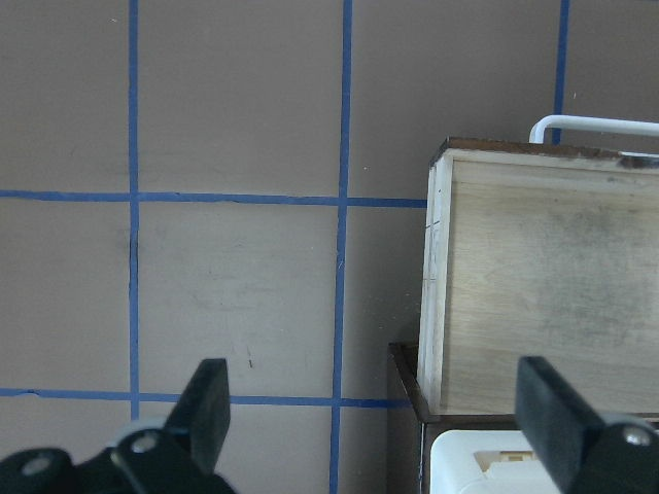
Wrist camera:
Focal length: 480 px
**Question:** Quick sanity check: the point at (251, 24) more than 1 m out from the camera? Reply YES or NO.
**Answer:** NO

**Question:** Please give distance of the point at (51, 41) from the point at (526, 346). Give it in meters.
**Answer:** Roughly 0.594 m in a straight line.

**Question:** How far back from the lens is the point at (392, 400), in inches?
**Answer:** Estimated at 20.2 in.

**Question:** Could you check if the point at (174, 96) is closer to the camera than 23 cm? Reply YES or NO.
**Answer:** NO

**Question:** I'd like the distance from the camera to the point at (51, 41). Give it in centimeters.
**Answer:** It's roughly 53.6 cm from the lens.

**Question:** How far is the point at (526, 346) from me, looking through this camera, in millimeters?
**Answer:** The point at (526, 346) sits about 436 mm away.

